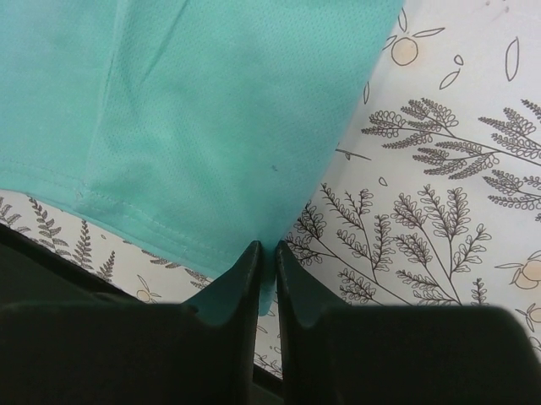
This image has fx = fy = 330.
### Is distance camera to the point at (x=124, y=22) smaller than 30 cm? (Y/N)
Y

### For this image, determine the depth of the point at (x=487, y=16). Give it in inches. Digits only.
4

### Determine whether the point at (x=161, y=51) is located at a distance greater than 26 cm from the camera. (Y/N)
N

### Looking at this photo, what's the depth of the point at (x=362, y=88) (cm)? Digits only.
12

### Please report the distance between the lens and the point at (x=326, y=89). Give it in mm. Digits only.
124

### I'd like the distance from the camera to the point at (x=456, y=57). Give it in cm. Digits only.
11

